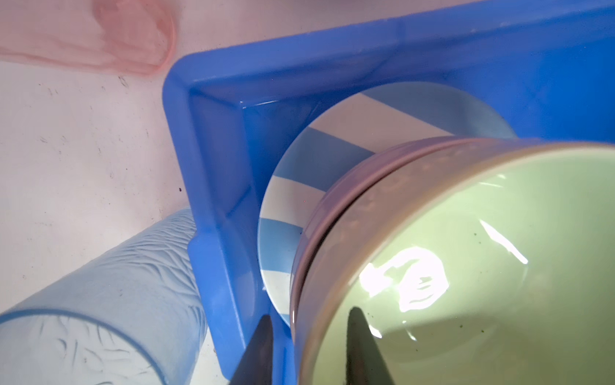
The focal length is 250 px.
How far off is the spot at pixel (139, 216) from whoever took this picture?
Roughly 0.218 meters.
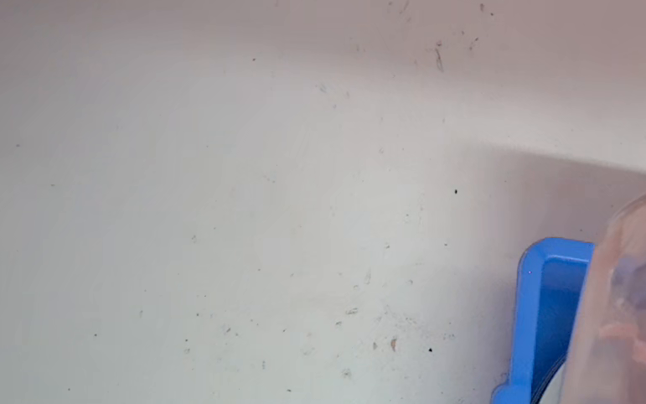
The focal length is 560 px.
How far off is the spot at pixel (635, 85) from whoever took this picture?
Roughly 0.392 meters.
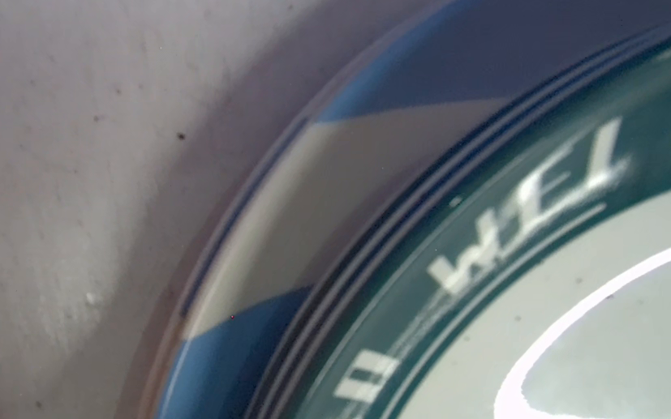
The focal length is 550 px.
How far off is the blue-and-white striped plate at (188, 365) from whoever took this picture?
Roughly 0.081 meters.
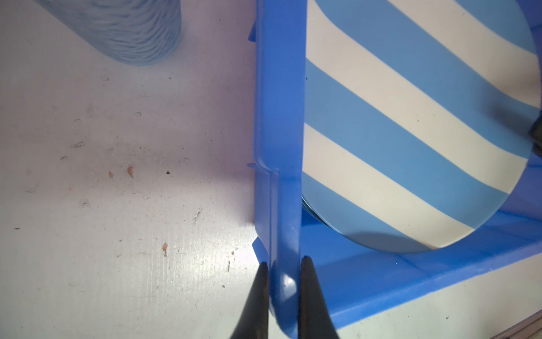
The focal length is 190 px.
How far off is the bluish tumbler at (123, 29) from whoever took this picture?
Roughly 0.094 meters.
